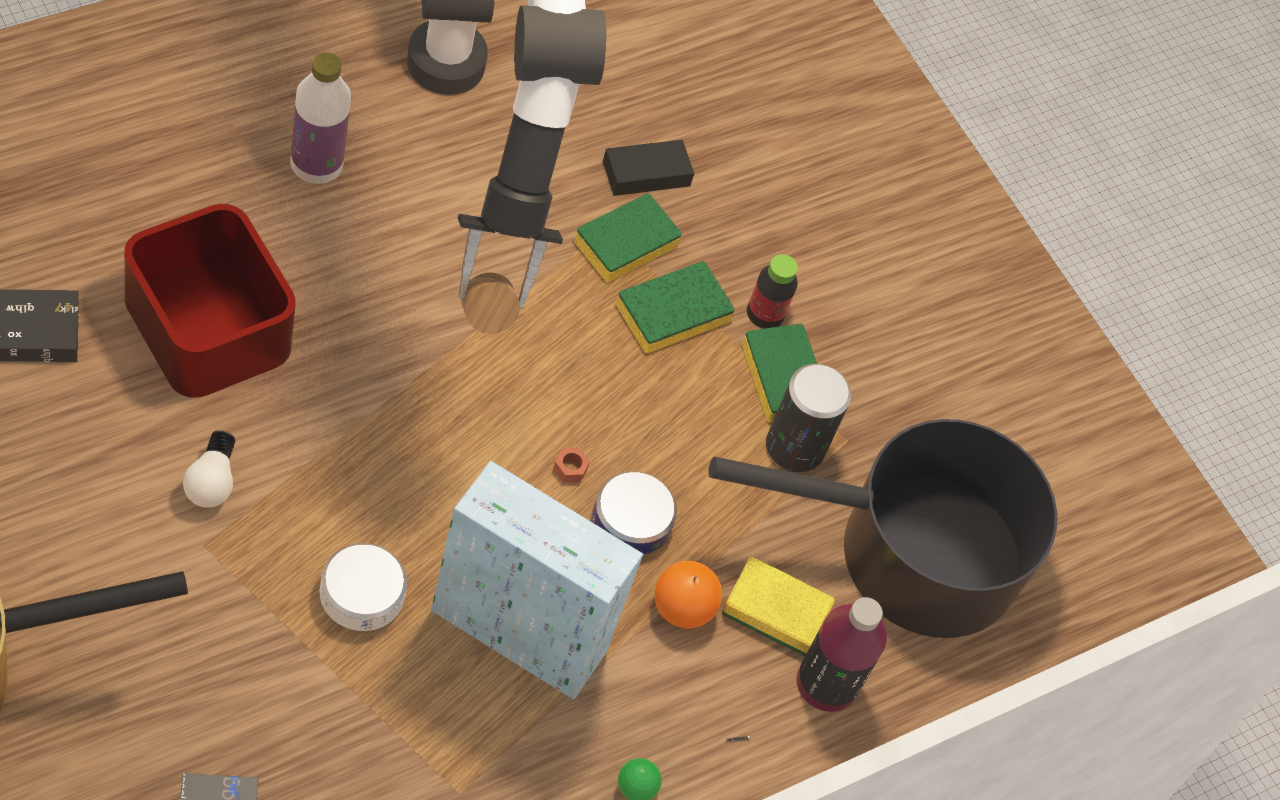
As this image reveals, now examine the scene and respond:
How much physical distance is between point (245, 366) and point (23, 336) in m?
0.23

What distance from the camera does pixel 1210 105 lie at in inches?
155.89

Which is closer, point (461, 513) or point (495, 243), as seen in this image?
point (461, 513)

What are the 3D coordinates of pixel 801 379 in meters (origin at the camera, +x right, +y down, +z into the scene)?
(0.167, -0.021, 2.556)

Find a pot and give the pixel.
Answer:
(937, 521)

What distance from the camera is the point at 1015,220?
287.2 cm

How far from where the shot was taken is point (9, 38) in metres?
2.76

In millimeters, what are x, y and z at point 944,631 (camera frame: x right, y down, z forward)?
(315, 240, 2553)

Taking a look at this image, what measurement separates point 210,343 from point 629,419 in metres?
0.45

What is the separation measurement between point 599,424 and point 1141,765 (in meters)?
0.73

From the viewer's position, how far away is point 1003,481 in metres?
2.62

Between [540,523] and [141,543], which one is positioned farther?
[141,543]

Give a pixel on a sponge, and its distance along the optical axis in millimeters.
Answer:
[674,306], 2694 millimeters

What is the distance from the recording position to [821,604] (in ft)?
8.30

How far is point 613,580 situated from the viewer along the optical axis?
2290 mm

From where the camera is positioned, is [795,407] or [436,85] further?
[436,85]

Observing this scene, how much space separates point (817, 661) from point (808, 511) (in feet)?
0.74

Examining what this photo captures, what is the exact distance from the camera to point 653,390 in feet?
8.74

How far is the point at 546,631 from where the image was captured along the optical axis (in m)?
2.38
